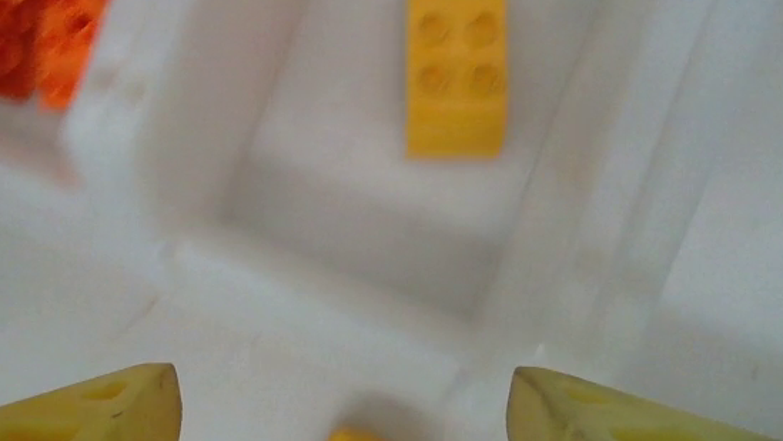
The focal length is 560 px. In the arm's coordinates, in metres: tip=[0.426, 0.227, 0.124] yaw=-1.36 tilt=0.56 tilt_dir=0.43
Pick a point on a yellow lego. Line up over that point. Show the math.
Yellow lego: pixel (458, 17)
Spot straight below the gripper: (374, 330)
Gap right in the picture ≈ 0.026 m
Gap up in the picture ≈ 0.097 m
Picture right, in the arm's axes = (cos(yaw), sin(yaw)) = (cos(-1.36), sin(-1.36)) = (0.209, -0.978)
Picture up, in the arm's axes = (-sin(yaw), cos(yaw)) = (0.978, 0.209)
Move = gap right * picture right + gap up * picture up = 0.026 * (0.209, -0.978) + 0.097 * (0.978, 0.209) = (0.100, -0.005) m
New position = tip + move = (0.426, 0.227) + (0.100, -0.005) = (0.526, 0.222) m
Distance to move = sqrt(0.100^2 + (-0.005)^2) = 0.100 m
Lined up before the move (within 0.02 m)? 0.100 >= 0.02, so no
